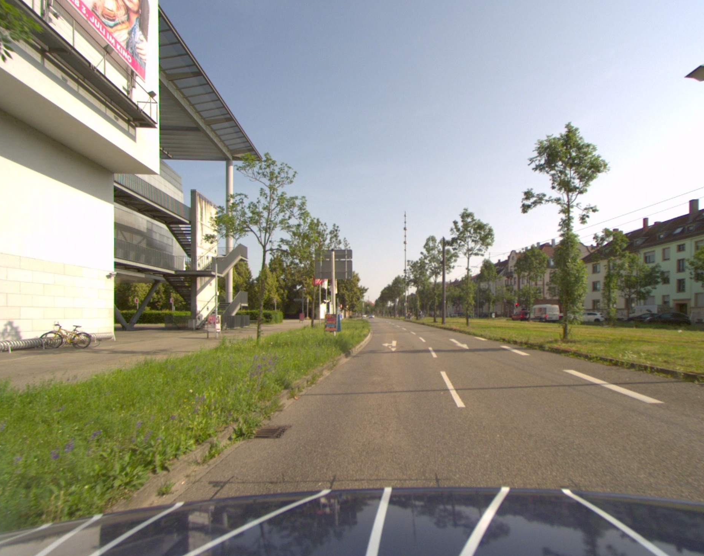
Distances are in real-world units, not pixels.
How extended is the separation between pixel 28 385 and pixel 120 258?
13.8 metres

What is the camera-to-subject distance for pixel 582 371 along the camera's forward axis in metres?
8.02

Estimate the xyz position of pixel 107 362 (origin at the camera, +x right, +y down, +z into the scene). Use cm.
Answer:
(-753, 271, 1157)

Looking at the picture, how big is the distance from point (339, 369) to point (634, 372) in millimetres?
7583

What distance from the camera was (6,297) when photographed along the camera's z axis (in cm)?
1365

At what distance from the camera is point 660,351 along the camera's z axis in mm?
9747

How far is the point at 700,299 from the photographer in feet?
121

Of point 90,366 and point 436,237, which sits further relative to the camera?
point 436,237

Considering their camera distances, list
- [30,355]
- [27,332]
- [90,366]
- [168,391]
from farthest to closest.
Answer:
[27,332] → [30,355] → [90,366] → [168,391]

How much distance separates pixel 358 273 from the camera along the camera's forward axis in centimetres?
7187

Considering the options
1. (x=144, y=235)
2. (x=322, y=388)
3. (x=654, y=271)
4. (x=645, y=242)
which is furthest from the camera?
(x=645, y=242)

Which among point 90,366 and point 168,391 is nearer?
point 168,391

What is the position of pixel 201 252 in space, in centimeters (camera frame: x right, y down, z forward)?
(-1130, -178, 2868)

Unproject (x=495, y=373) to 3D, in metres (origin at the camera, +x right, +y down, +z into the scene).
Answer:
(3.70, 2.42, 8.27)

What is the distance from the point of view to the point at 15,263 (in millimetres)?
14105

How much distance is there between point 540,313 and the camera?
44589 mm

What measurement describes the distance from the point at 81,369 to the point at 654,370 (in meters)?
14.7

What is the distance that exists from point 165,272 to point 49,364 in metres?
14.1

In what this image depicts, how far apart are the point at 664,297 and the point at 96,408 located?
58249 millimetres

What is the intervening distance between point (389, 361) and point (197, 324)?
20.6 meters

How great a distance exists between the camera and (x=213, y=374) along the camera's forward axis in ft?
22.5

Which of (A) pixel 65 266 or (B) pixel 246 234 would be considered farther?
(A) pixel 65 266

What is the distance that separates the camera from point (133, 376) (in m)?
7.28
